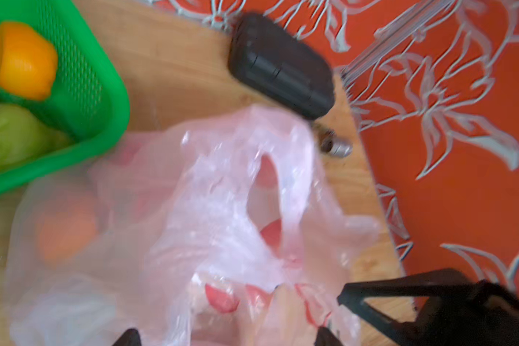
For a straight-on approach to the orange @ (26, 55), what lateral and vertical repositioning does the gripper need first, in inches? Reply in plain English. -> Along its own axes, the gripper should go toward the orange @ (26, 55) by 8.3 inches to the left and 3.9 inches up.
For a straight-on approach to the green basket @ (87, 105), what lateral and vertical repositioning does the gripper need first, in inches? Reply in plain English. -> Along its own axes, the gripper should go toward the green basket by 6.7 inches to the left and 1.9 inches up.
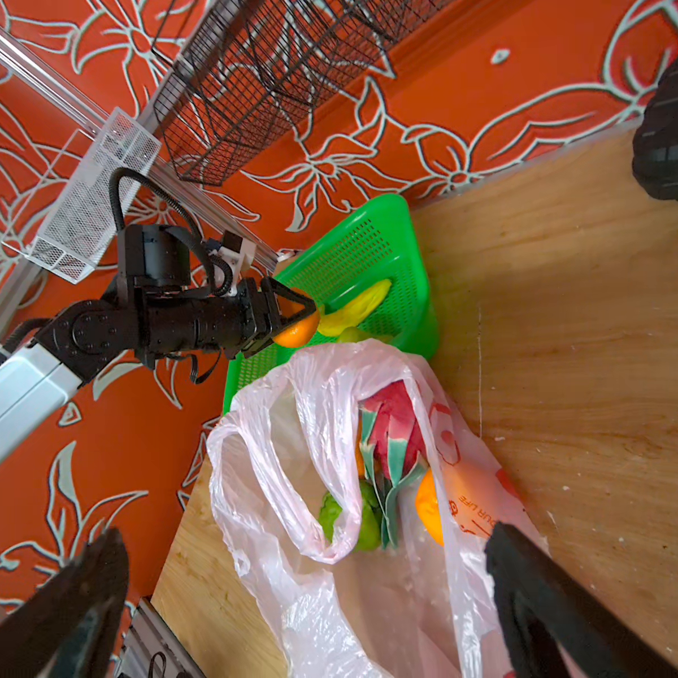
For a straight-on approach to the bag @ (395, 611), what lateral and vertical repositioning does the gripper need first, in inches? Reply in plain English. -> Along its own axes, the gripper should go toward the bag by 3.5 inches to the right and 12.6 inches down.
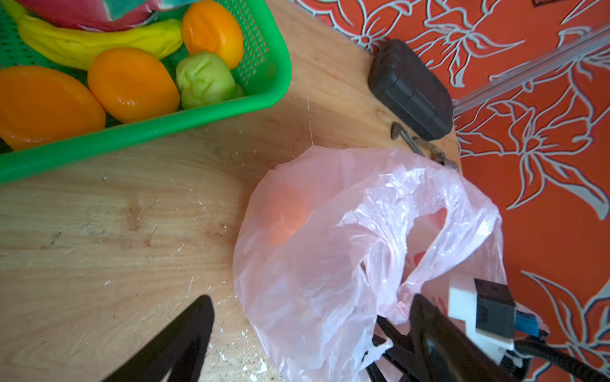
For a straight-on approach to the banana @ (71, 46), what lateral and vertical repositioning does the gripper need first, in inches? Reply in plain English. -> Along its own axes, the gripper should go toward the banana @ (71, 46) by 9.0 inches to the left and 4.2 inches up.
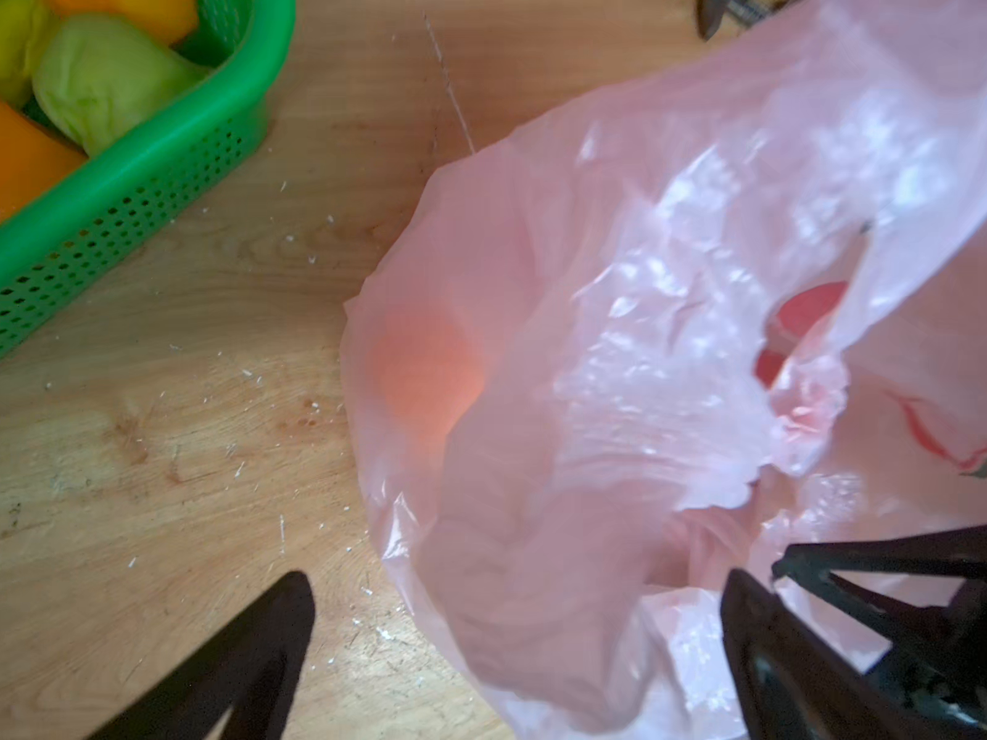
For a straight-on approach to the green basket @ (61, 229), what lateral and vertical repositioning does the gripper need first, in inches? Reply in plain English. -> Along its own axes, the gripper should go toward the green basket by 6.5 inches to the left and 2.3 inches up.
